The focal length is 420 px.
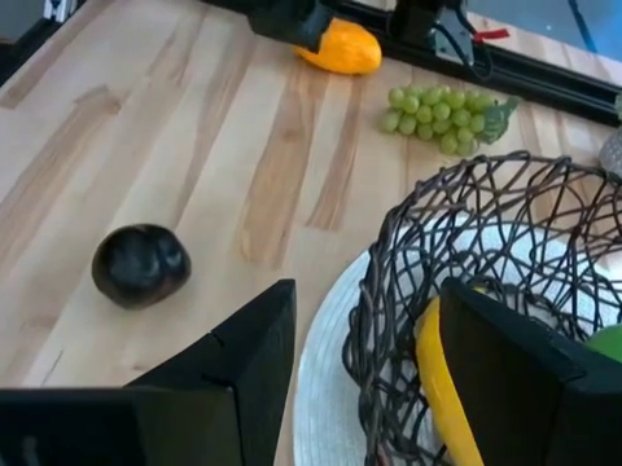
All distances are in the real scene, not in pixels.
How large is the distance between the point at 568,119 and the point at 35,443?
0.628 meters

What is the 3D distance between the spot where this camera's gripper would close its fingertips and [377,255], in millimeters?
115

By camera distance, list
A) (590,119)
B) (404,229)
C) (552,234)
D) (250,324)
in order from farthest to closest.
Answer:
1. (590,119)
2. (552,234)
3. (404,229)
4. (250,324)

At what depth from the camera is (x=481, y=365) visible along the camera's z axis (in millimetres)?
80

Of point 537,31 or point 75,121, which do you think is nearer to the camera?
point 75,121

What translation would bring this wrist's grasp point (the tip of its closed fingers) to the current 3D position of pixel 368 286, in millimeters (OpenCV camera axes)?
(12, 9, 102)

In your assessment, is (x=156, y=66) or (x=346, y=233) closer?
(x=346, y=233)

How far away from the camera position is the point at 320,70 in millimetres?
483

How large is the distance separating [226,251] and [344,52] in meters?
0.265

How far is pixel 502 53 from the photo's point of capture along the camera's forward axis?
54.3 cm

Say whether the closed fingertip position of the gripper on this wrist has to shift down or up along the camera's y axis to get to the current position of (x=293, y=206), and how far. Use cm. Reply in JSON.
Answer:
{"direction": "up", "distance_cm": 4.1}

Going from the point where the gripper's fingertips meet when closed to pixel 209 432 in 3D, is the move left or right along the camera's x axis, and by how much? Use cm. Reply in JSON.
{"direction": "left", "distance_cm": 3.0}

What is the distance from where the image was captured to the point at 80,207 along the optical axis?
0.331 meters

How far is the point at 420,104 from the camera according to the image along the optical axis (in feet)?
1.381

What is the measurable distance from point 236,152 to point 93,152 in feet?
0.384

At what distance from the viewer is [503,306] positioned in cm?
8.3

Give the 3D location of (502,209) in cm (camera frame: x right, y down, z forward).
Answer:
(14.8, -1.8, 31.7)

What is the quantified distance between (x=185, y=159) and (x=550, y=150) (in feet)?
1.342

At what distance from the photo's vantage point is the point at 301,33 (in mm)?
337

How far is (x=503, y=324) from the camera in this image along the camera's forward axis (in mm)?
76

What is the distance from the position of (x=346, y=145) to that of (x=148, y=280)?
0.238 metres

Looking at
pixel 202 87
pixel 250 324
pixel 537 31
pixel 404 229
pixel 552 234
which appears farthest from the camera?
pixel 537 31

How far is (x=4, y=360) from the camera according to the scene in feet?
0.870

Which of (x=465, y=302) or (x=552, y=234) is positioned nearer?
(x=465, y=302)

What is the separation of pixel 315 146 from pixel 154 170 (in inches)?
5.85

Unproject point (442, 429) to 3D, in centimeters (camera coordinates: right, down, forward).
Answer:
(8.0, 12.0, 25.3)

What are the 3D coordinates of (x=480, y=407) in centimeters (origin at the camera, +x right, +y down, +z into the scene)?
(3.3, 3.4, 8.1)
